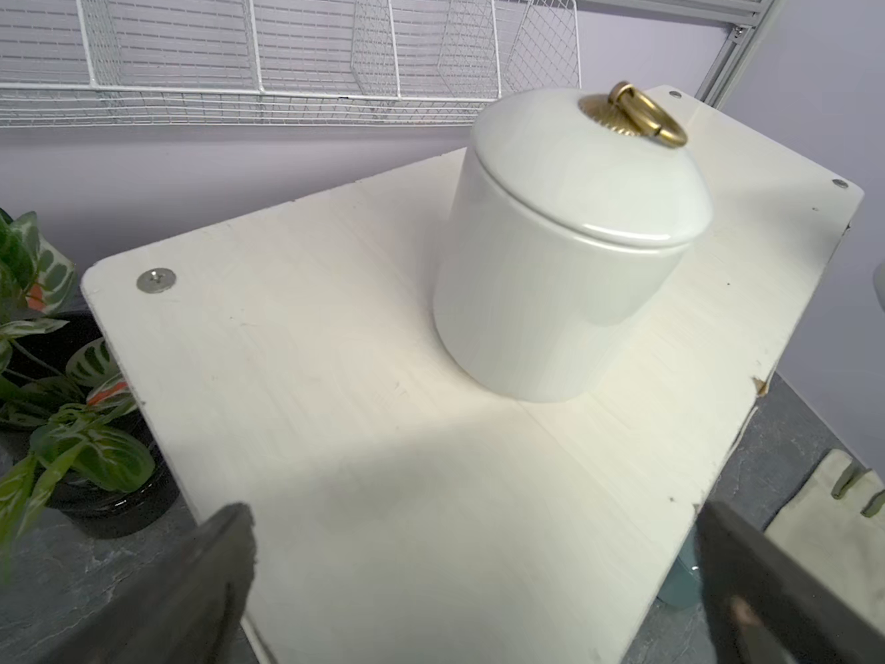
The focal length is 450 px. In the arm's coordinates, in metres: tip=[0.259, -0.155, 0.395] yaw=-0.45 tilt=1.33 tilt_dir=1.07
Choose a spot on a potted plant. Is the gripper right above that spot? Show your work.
Potted plant: pixel (15, 397)
Spot straight below the gripper: (433, 587)
Gap right in the image ≈ -0.258 m
Gap up in the image ≈ 0.139 m
Image right, in the arm's axes = (cos(yaw), sin(yaw)) = (cos(-0.45), sin(-0.45)) = (0.900, -0.435)
Image up, in the arm's axes = (-sin(yaw), cos(yaw)) = (0.435, 0.900)
Move = gap right × image right + gap up × image up = -0.258 × (0.900, -0.435) + 0.139 × (0.435, 0.900) = (-0.172, 0.237) m
Goal = tip + move = (0.259, -0.155) + (-0.172, 0.237) = (0.087, 0.082) m
Length of the move = √((-0.172)² + 0.237²) = 0.293 m
Lined up (within 0.02 m)? 0.293 ≥ 0.02, so no
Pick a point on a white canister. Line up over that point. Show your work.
White canister: pixel (581, 210)
Spot straight below the gripper: (433, 587)
Gap right in the image ≈ 0.019 m
Gap up in the image ≈ 0.055 m
Image right, in the arm's axes = (cos(yaw), sin(yaw)) = (cos(-0.45), sin(-0.45)) = (0.900, -0.435)
Image up, in the arm's axes = (-sin(yaw), cos(yaw)) = (0.435, 0.900)
Move = gap right × image right + gap up × image up = 0.019 × (0.900, -0.435) + 0.055 × (0.435, 0.900) = (0.041, 0.041) m
Goal = tip + move = (0.259, -0.155) + (0.041, 0.041) = (0.300, -0.114) m
Length of the move = √(0.041² + 0.041²) = 0.058 m
Lined up already (within 0.02 m)? 0.058 ≥ 0.02, so no
